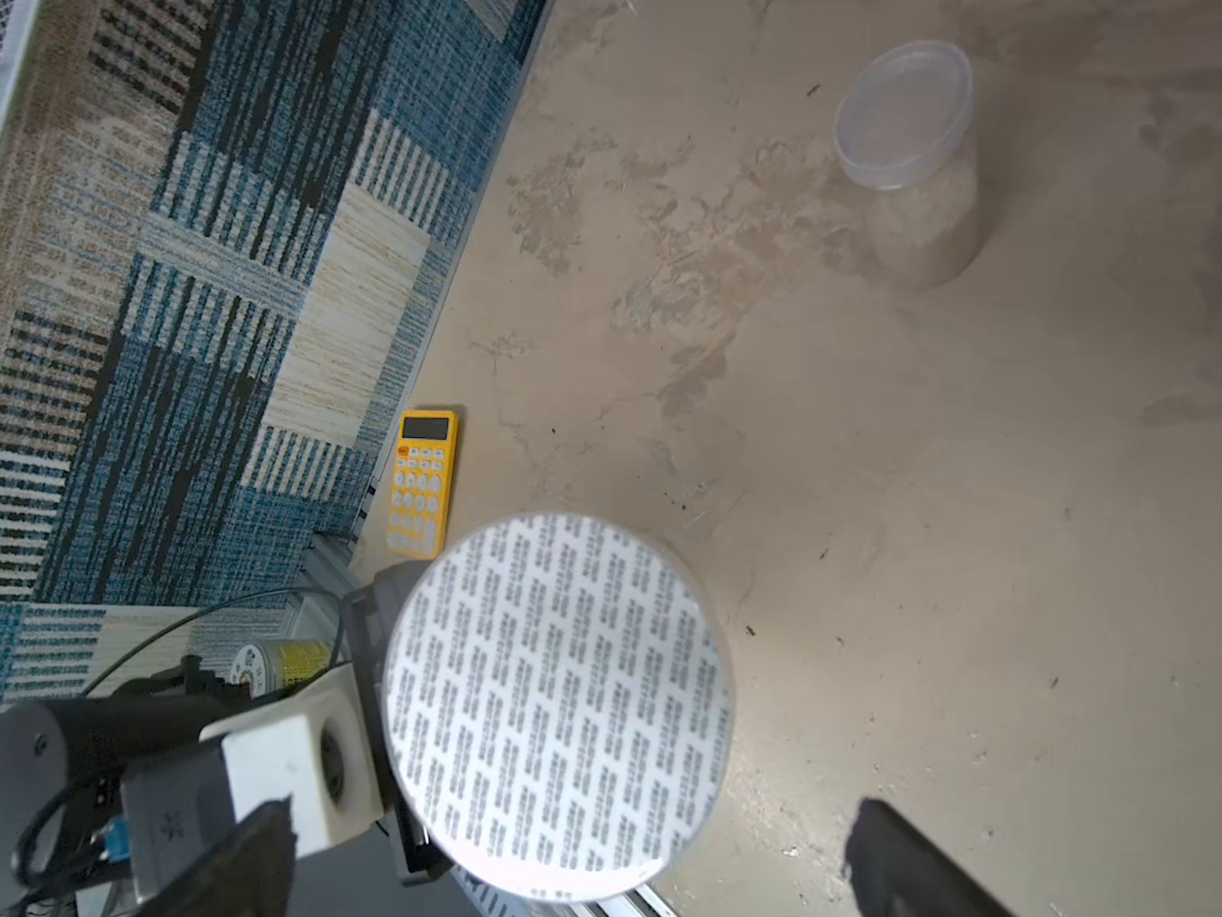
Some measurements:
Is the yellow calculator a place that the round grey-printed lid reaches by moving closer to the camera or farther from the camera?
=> farther
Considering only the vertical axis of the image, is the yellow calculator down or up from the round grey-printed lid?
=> up
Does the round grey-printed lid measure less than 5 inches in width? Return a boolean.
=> true
